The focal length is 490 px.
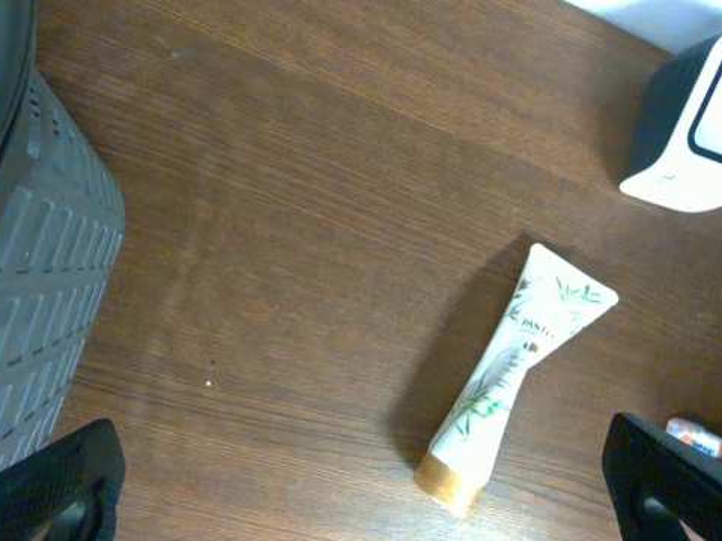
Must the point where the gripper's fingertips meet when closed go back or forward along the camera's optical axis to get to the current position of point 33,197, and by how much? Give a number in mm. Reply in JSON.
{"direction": "forward", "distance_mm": 62}

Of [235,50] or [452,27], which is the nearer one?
[235,50]

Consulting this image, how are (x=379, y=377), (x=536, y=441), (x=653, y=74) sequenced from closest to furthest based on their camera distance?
1. (x=379, y=377)
2. (x=536, y=441)
3. (x=653, y=74)

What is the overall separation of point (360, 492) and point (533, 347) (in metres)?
0.176

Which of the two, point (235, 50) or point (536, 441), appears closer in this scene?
point (235, 50)

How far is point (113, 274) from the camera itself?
1.146ft

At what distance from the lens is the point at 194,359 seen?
36.0 centimetres

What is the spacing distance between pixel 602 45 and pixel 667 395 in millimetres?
321

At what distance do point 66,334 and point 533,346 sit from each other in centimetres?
31.3

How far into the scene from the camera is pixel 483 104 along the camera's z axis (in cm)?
40.7

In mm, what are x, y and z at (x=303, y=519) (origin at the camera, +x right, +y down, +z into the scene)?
(-44, 192, 373)

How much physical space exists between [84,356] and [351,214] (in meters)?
0.219

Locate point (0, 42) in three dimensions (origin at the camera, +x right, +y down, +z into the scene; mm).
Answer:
(-67, -43, 91)

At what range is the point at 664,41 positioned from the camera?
433mm

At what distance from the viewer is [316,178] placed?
14.95 inches

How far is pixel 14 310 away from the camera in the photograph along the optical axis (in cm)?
17.0

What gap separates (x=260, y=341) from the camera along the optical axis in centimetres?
37.0

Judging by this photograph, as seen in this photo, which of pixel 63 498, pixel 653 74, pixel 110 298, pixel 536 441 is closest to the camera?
pixel 63 498

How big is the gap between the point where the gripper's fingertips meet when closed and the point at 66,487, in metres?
0.051

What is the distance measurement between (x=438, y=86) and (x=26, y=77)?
34.8 cm

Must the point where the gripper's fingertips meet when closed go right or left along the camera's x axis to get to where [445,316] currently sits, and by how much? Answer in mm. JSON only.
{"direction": "right", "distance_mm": 69}

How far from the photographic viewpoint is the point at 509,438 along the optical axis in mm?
407

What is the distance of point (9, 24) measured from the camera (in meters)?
0.093

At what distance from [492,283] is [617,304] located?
12.2 cm

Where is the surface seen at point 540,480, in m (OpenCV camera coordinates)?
(0.154, 0.179, 0.412)

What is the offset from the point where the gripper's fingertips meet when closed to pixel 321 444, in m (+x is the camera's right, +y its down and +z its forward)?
(-0.031, 0.100, 0.282)

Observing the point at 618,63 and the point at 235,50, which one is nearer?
the point at 235,50
